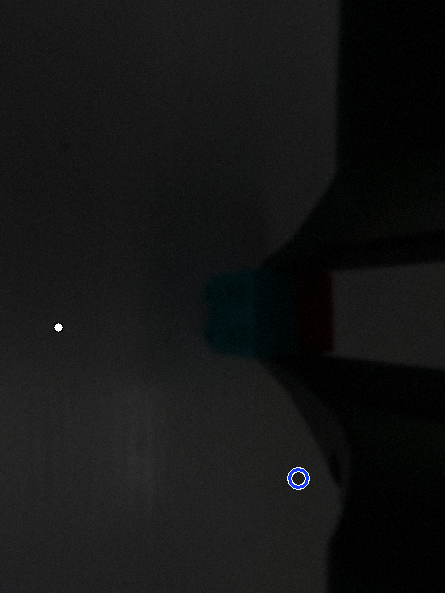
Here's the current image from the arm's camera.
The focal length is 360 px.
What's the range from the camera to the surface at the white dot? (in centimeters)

12.0

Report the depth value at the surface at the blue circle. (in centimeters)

16.6

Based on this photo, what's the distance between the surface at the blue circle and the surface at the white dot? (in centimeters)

12.4

